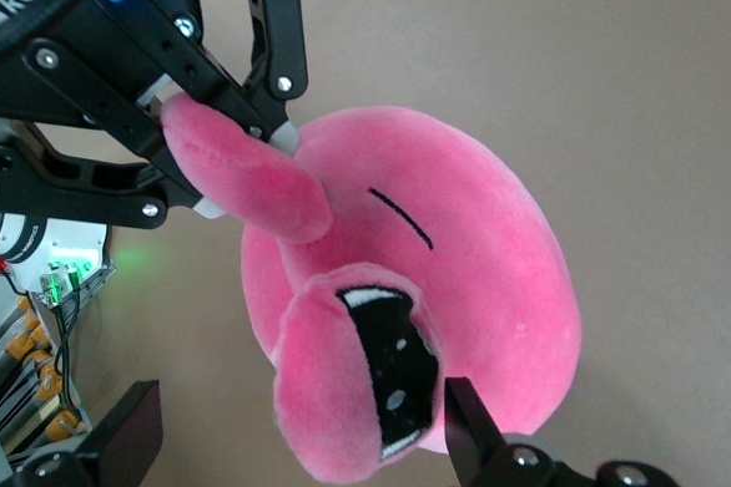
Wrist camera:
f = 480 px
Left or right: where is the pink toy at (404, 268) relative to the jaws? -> right
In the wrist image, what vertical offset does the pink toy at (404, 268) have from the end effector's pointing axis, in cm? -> up 4.1
